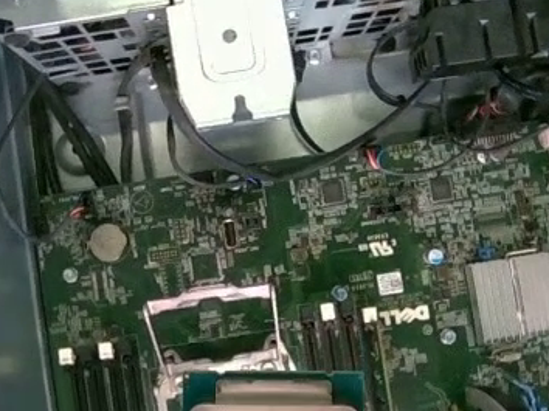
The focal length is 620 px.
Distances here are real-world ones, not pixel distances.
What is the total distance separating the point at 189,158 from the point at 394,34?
0.137m

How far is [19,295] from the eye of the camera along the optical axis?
296 mm

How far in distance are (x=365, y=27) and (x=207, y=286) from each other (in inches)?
6.37

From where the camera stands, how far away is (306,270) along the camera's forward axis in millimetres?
332

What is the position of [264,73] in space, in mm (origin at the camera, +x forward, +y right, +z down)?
(253, -4, -54)

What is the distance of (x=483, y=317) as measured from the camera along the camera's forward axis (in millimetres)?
326

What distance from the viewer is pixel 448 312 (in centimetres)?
33.5

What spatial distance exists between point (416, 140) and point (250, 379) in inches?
8.88

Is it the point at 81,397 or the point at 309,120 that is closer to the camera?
the point at 81,397

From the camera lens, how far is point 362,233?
0.335 m

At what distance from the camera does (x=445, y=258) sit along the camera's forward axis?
1.099 ft

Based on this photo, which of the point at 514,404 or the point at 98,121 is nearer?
the point at 514,404

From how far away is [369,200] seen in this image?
1.100 feet

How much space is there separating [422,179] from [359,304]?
76 mm

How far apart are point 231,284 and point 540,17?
193 millimetres

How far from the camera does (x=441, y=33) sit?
0.868 ft

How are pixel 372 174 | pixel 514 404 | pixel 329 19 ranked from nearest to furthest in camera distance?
pixel 514 404 → pixel 329 19 → pixel 372 174

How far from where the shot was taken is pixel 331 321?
0.320 metres

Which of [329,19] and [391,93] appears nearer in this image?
[329,19]

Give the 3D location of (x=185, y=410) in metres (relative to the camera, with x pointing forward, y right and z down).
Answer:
(0.150, -0.022, 0.050)

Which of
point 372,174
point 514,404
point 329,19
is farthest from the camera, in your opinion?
point 372,174

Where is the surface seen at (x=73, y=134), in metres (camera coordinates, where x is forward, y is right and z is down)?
(0.336, -0.112, -0.040)

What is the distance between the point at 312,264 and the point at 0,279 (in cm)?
15.6
